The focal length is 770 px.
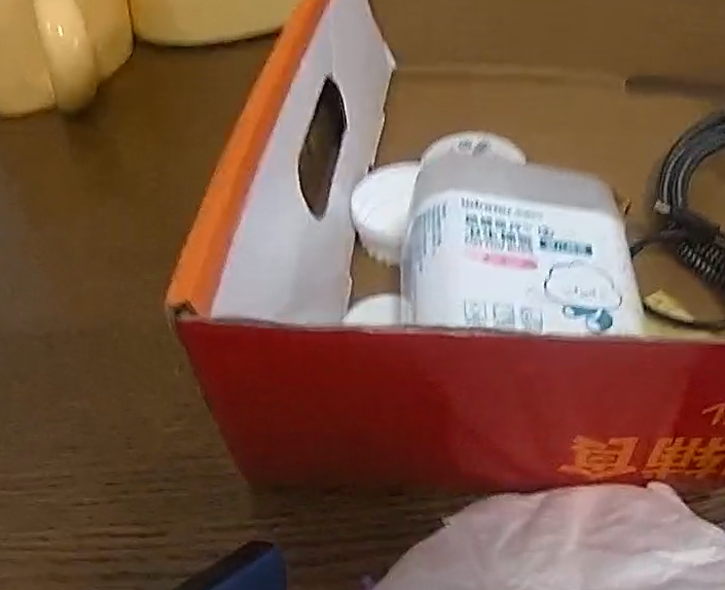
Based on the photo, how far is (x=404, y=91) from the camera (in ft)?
1.153

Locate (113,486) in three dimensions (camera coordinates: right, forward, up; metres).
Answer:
(-0.078, 0.222, -0.056)

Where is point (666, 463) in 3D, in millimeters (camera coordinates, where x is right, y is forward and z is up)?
(77, 181, -43)

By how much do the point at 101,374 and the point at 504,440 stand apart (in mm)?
145

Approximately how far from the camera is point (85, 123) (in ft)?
1.222

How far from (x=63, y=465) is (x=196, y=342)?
0.097 metres

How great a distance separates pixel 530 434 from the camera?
176 mm

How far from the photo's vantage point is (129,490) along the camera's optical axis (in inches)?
8.67

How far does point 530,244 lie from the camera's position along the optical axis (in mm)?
203

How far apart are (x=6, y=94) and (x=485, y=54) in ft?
0.841

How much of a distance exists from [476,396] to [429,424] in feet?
0.055

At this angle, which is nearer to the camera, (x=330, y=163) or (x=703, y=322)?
(x=703, y=322)

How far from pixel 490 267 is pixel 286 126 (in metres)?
0.081

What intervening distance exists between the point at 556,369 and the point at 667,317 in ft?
0.342

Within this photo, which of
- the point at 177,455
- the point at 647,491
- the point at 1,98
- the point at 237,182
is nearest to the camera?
the point at 647,491

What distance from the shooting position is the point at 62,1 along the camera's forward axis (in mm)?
331

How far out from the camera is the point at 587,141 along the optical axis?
317 millimetres

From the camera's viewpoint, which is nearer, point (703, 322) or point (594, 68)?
point (703, 322)

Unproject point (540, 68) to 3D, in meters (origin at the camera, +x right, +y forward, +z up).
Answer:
(0.082, 0.351, 0.110)

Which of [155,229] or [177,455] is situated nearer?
[177,455]

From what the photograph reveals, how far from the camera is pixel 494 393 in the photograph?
16.5 centimetres

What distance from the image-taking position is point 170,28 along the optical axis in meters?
0.410

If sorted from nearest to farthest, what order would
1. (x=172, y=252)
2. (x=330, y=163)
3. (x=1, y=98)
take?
(x=330, y=163), (x=172, y=252), (x=1, y=98)
